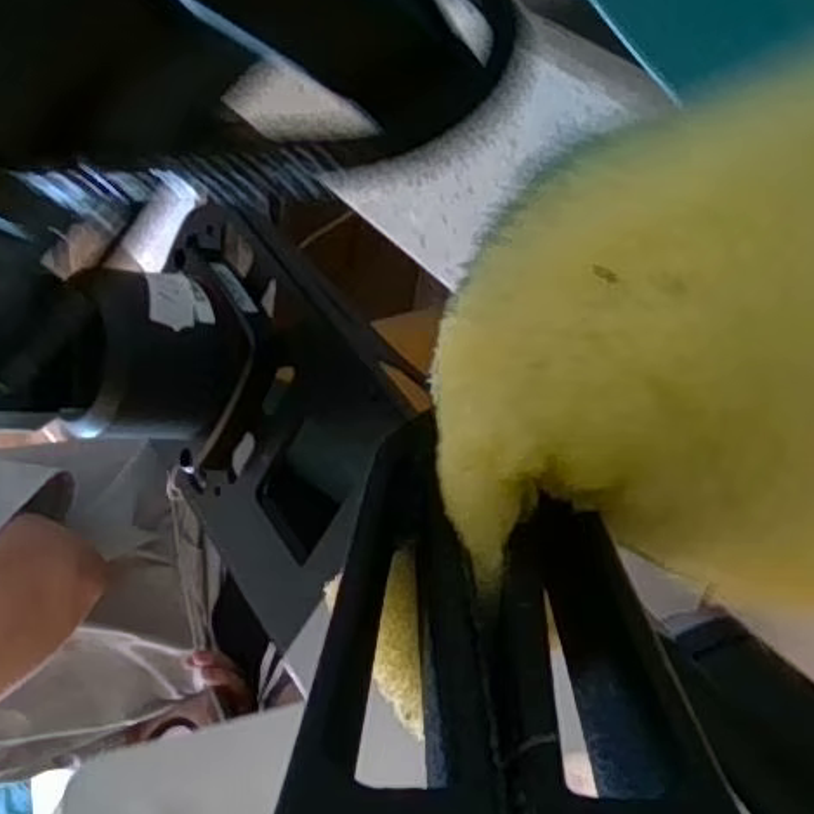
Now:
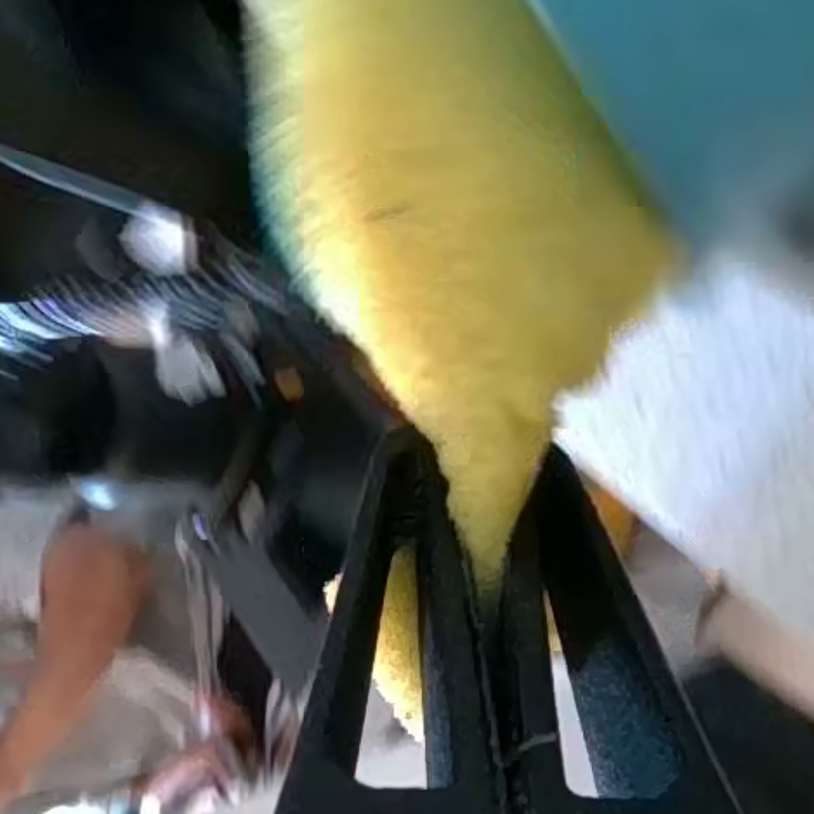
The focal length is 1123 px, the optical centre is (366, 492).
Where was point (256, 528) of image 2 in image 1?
[246, 469]
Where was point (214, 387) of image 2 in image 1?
[209, 323]
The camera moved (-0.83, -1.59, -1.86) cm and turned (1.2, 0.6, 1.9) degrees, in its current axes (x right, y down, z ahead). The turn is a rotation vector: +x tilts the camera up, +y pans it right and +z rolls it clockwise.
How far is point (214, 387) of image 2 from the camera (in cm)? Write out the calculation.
Match in image 1: (209, 323)
Lens distortion: small
With the camera's turn undone = (209, 323) rotated by (-1.2, -0.6, -1.9) degrees = (192, 352)
Shift in y = 352 - 387 = -35 px
Pixels from centre = 352 - 492 = -140 px
Depth = (focal length * move down - pixels from centre * move ahead) / shift = (1123 * (-1.59) - (-140) * (-1.86)) / (-35) = (-1785.57 - 260.4) / (-35) = -2045.97 / (-35) = 58.5 cm
